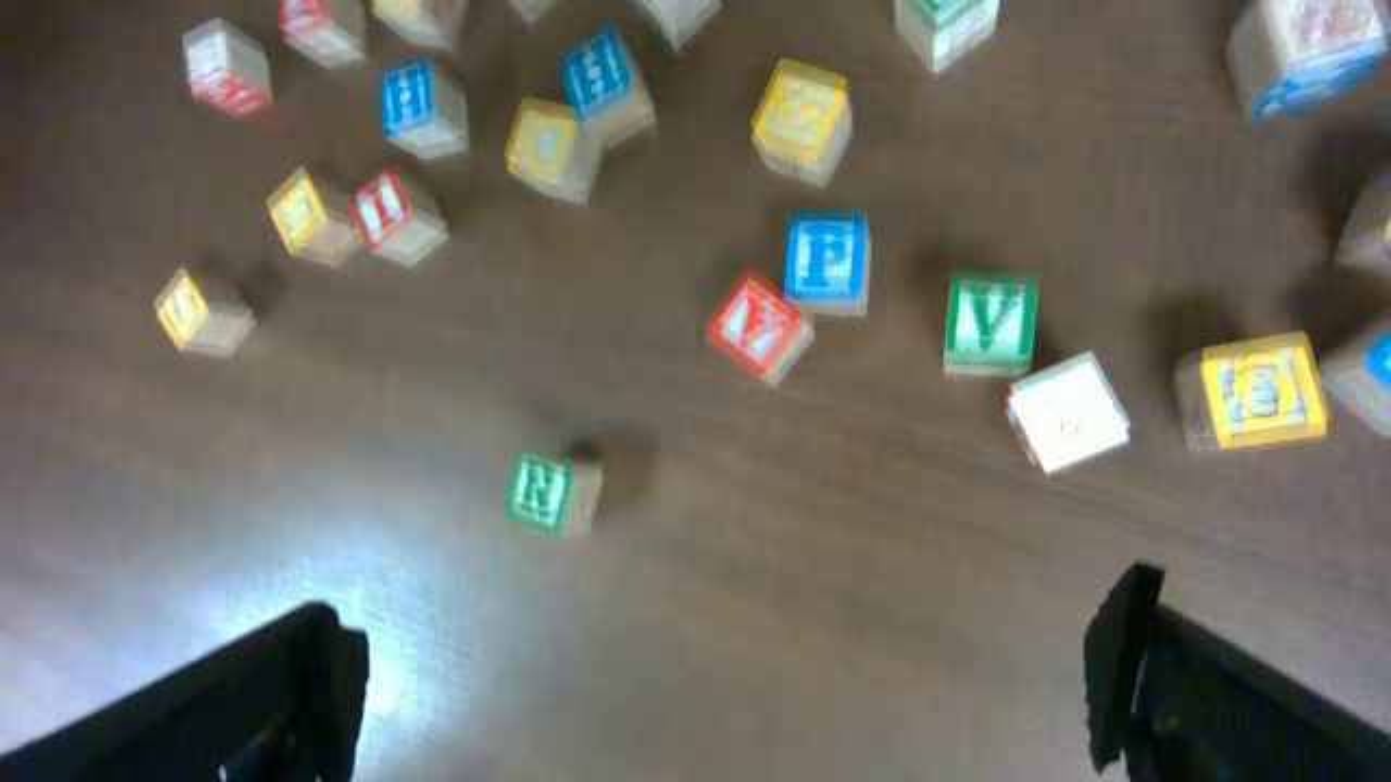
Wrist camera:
Not the length, the width: how wide is the yellow cube at column 553, row 148?
[a] 0.027 metres [b] 0.042 metres [c] 0.017 metres [d] 0.066 metres
Answer:
b
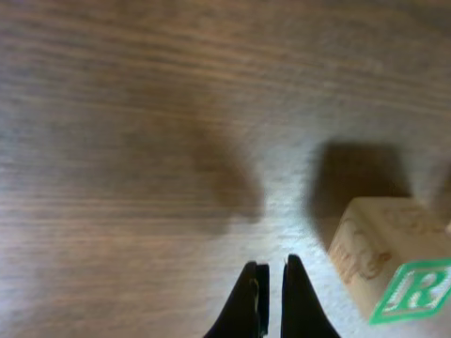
Not the length, the width: how wide is the wooden cube at column 402, row 266?
[a] 0.167 metres [b] 0.023 metres [c] 0.044 metres [d] 0.086 metres
Answer:
c
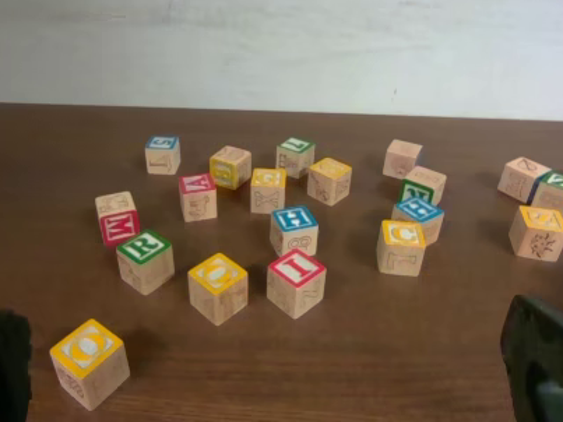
Not the length, the width: how wide is the yellow-faced wooden cube at column 218, row 277?
[a] 0.012 metres [b] 0.018 metres [c] 0.028 metres [d] 0.043 metres
Answer:
d
